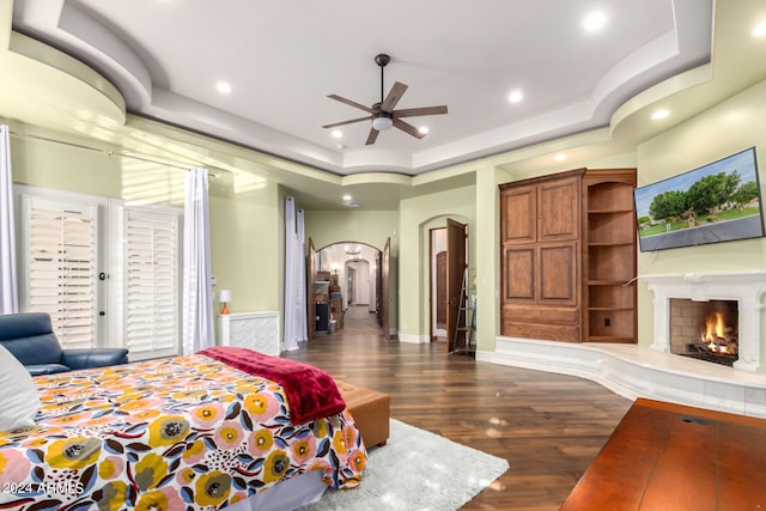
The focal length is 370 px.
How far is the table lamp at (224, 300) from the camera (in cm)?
522.7
